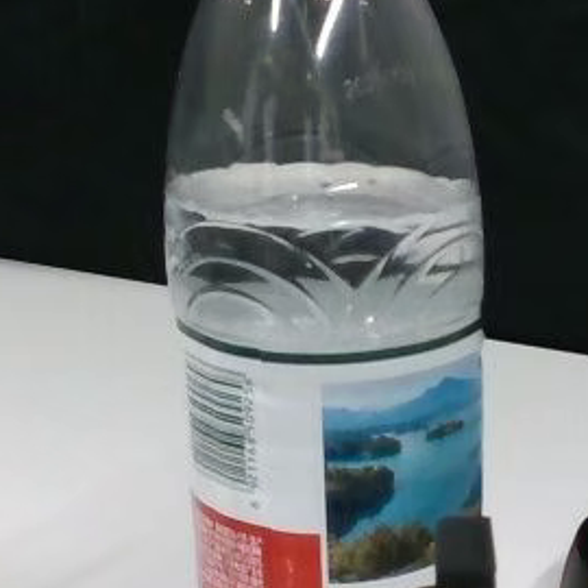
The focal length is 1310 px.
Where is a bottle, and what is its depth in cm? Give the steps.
Location: (321, 197)
Endpoints: (181, 332), (478, 332)
Size in pixels = 478 − 181 = 297 px
Real size ≈ 5.8 cm
Depth = focal length × real size / size in pixels = 1310 × 5.8 / 297 = 25.6 cm
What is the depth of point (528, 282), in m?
0.656
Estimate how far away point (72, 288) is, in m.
0.760
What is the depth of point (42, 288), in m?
0.760
